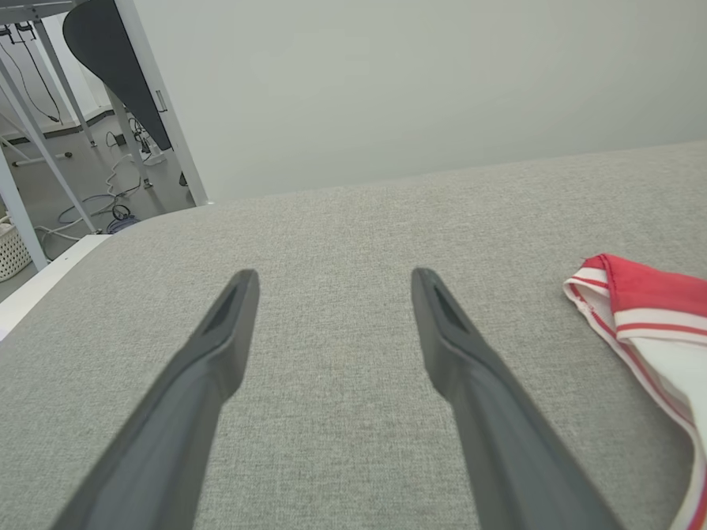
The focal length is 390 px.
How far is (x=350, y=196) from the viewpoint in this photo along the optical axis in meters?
0.42

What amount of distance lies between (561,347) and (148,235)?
0.41 meters

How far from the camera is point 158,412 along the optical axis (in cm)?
6.2

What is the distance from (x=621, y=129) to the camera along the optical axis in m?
0.64

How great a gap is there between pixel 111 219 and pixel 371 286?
1.41m

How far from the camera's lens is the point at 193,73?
592 mm

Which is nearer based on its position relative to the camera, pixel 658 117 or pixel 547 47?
pixel 547 47

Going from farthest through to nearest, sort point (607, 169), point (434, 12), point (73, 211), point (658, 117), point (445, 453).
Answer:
point (73, 211), point (658, 117), point (434, 12), point (607, 169), point (445, 453)

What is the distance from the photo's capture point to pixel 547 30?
552 millimetres

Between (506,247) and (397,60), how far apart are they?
0.41 metres

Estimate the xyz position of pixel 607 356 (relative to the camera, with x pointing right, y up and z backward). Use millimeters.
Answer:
(134, -48, -215)

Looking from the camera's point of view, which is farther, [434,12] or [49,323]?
[434,12]

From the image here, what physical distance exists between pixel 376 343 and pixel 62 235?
1504mm

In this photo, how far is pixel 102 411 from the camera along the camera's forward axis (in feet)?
0.76

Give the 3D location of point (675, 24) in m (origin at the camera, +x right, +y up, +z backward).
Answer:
(0.451, 0.336, -0.545)

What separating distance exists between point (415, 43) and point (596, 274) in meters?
0.47

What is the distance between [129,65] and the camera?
1.04 metres

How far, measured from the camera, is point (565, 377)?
0.685 feet

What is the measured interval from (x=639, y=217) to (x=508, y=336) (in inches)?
6.50

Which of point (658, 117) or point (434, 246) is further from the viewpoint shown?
point (658, 117)

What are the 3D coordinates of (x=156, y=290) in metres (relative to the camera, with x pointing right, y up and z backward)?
(-0.172, -0.022, -0.322)

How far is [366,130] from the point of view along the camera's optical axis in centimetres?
64.6

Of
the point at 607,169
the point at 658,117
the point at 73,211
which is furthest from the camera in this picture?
the point at 73,211
